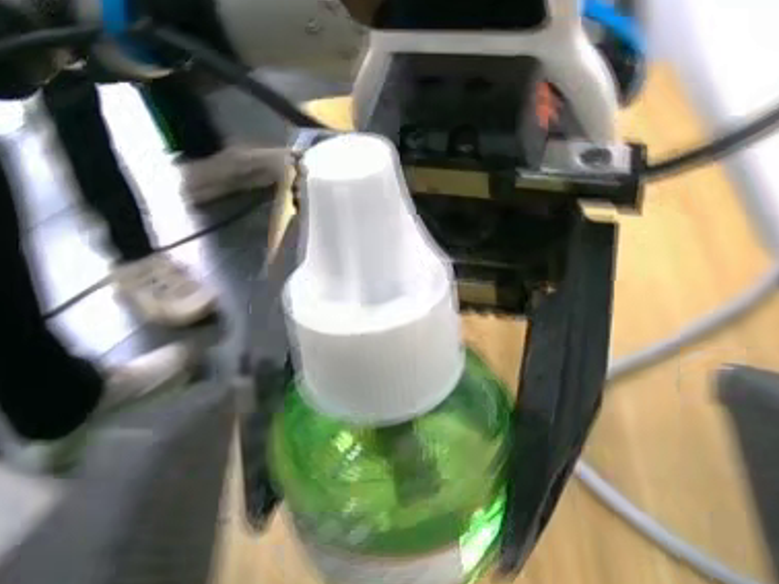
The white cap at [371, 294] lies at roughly 11.0 cm from the camera.
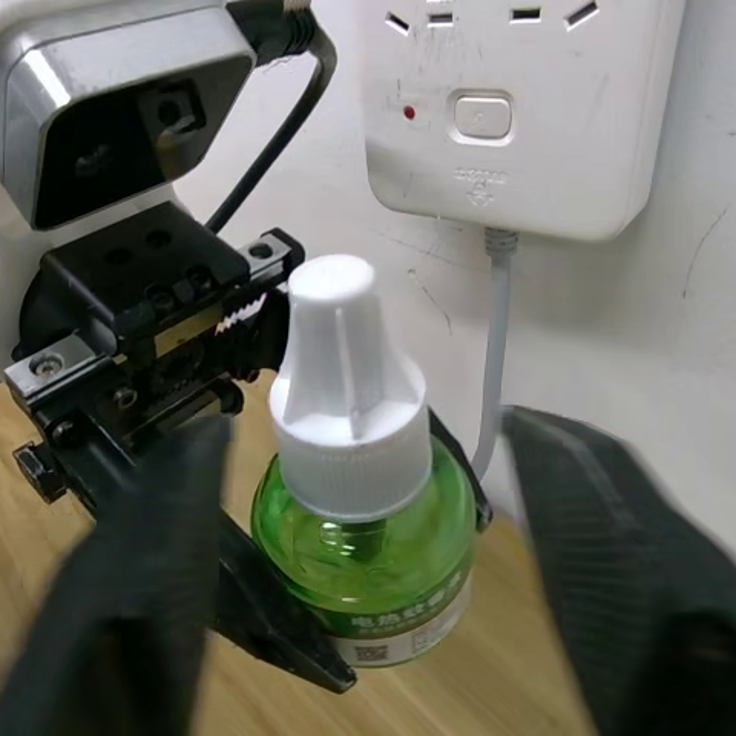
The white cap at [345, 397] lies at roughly 8.8 cm from the camera.
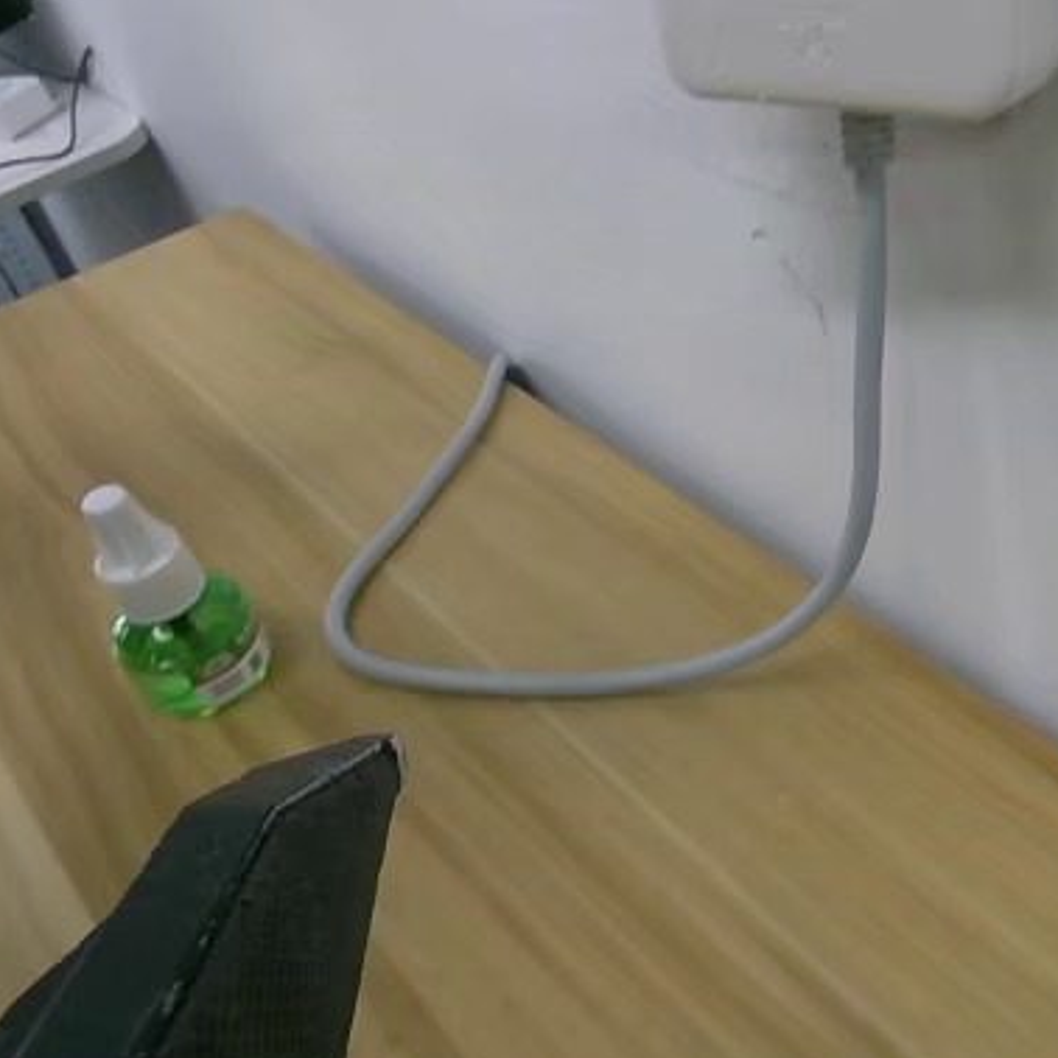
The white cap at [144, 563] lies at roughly 33.5 cm from the camera.
